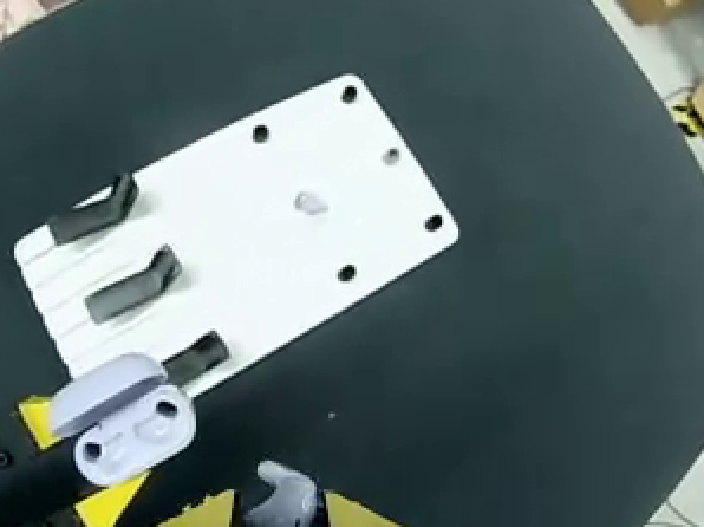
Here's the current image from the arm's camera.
1. Give the range difference of point <582, 202> relative to point <159, 204>.
a) 18.1 centimeters
b) 10.4 centimeters
b
2. Of point <218, 27> and point <154, 412>, which is a longer way from the camera?
a) point <154, 412>
b) point <218, 27>
b
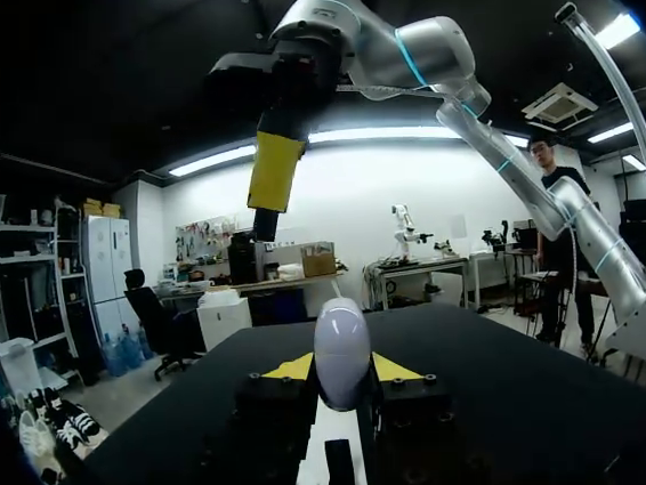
3. Give the range difference of point <229, 175> relative to point <409, 228>.
a) 68.5 centimeters
b) 46.7 centimeters
a
4. Of point <211, 391> and point <185, 107>, which is a longer way from the camera?
a) point <211, 391>
b) point <185, 107>
b
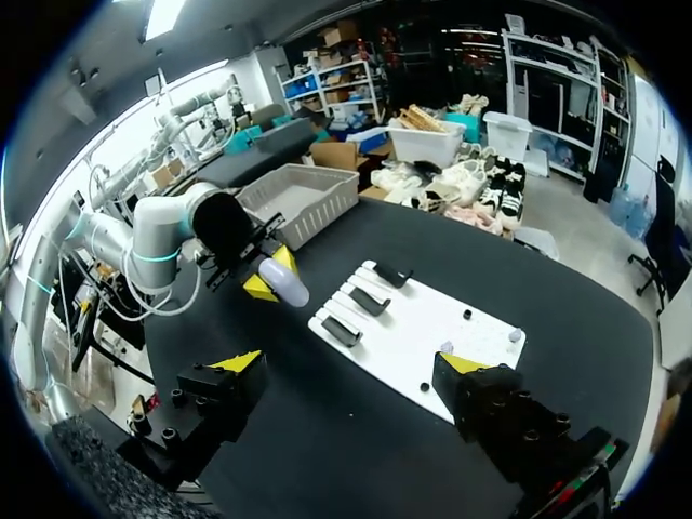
5. Of point <287, 102> and the board at <416, 325>, which is a longer way from the camera?
a) point <287, 102>
b) the board at <416, 325>
a
